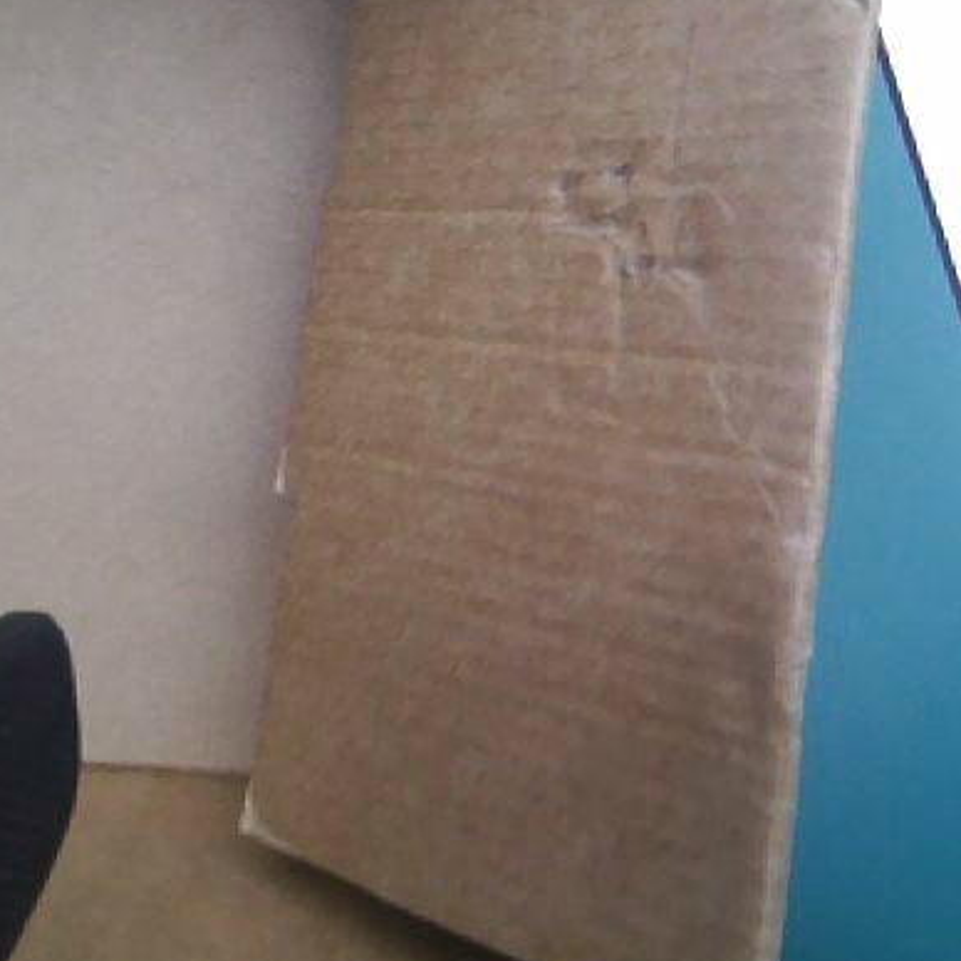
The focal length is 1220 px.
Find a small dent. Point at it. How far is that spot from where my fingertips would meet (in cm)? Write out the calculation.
Where the fingertips would meet: at (538, 707), depth ≈ 12.2 cm
Small dent: at (640, 221), depth ≈ 18.8 cm
Ahead = object depth - fingertip depth = 18.8 - 12.2 = 6.6 cm
Right of the fingertips ≈ 1.6 cm
Down from the fingertips ≈ -5.7 cm
Straight-line distance = √(ahead² + right² + down²) = √(6.6² + 1.6² + (-5.7)²) = 8.9 cm
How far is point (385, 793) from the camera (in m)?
0.203
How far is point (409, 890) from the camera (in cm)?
19.7
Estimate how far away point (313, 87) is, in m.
0.266
